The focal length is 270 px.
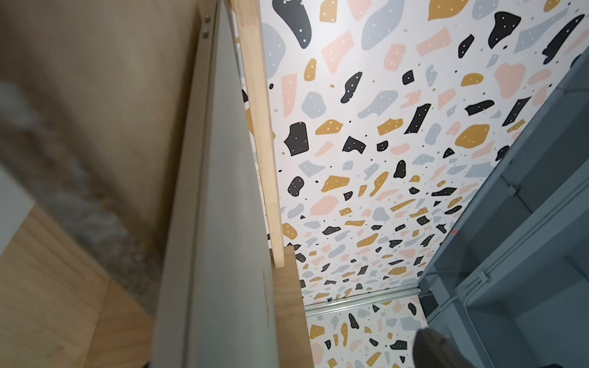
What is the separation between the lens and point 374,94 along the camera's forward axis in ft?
1.192

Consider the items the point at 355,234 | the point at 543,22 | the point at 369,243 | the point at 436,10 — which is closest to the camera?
the point at 436,10

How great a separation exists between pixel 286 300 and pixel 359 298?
0.633 meters

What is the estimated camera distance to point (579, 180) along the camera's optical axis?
62.89 inches

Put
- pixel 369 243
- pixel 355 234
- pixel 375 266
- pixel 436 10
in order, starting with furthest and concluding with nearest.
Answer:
pixel 375 266 > pixel 369 243 > pixel 355 234 > pixel 436 10

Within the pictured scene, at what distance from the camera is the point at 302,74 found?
32.7 centimetres

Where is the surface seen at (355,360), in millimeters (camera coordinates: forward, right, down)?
(821, 195, 527)

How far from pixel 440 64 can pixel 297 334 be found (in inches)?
14.84

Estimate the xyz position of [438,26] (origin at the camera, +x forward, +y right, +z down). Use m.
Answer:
(0.311, 0.171, -0.173)

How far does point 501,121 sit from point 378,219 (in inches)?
11.35

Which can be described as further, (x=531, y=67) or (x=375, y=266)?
(x=375, y=266)

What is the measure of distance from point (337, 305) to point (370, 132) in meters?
0.673

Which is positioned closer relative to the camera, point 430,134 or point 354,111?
point 354,111

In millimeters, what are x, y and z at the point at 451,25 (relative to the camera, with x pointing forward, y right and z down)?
(312, 187, -176)

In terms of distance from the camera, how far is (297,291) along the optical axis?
0.370 meters

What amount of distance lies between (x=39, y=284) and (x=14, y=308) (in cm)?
3.0

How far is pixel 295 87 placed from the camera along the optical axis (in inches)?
13.36

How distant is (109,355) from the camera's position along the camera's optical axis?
318 mm

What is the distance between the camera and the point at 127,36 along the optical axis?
0.063 meters

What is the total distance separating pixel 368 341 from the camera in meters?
0.850

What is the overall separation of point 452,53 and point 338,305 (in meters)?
0.783

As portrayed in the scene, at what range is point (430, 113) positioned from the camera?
404mm

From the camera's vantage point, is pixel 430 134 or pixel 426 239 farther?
pixel 426 239
